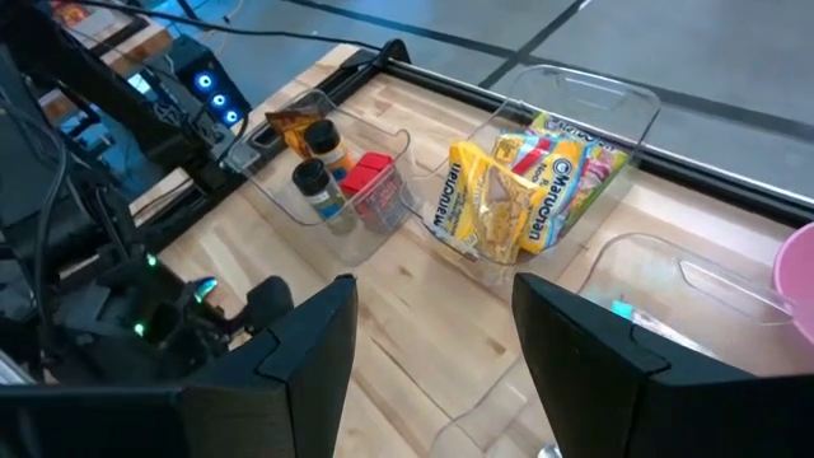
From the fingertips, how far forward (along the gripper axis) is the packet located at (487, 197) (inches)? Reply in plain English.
Projected onto the approach axis, the distance from the fingertips to the packet located at (487, 197) comes to 11.9 inches.
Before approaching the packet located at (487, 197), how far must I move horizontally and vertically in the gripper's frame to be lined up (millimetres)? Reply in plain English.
To line the gripper up with the packet located at (487, 197) in its own frame, it should move 71 millimetres right and 63 millimetres down.
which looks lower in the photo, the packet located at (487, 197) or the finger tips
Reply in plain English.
In the photo, the finger tips appear lower than the packet located at (487, 197).
